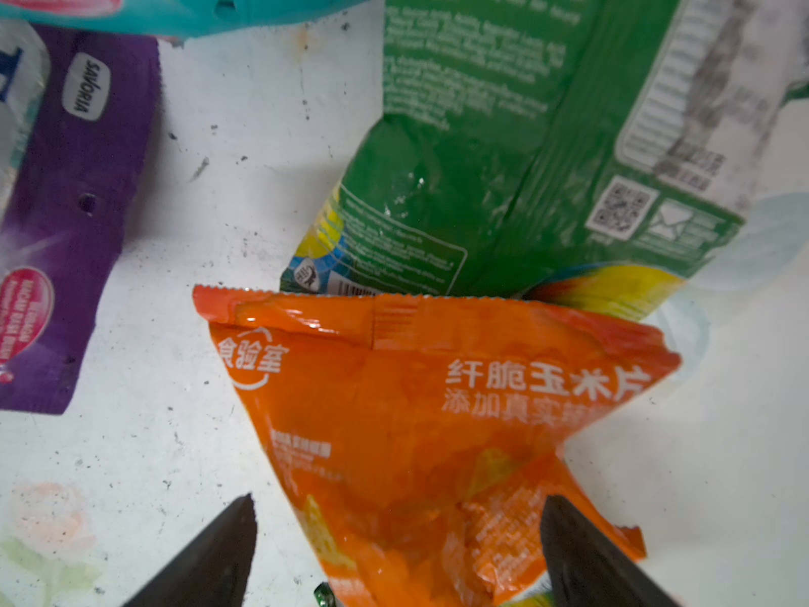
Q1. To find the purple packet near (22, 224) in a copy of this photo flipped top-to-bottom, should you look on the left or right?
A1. Left.

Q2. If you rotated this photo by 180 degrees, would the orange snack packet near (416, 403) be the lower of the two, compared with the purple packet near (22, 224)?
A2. No.

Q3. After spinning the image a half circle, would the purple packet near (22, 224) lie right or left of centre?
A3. Right.

